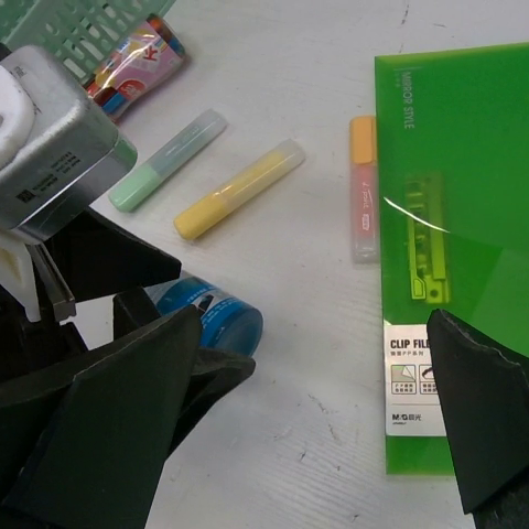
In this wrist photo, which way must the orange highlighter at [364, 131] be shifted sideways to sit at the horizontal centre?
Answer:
left
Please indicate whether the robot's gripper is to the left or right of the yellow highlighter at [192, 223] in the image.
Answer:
right
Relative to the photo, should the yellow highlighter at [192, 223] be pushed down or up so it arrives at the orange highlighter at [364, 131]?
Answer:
up
